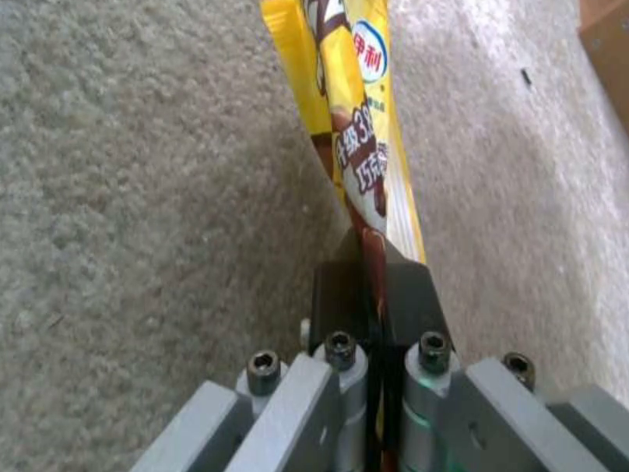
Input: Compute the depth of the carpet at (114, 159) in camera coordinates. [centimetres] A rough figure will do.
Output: Roughly 11 cm
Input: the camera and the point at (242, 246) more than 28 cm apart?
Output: Nope
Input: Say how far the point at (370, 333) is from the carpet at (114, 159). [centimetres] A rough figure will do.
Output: Roughly 8 cm
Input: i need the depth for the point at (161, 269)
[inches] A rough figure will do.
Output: Roughly 4 in
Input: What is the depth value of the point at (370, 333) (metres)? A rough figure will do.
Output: Roughly 0.10 m
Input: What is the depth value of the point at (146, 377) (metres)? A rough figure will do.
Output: Roughly 0.10 m
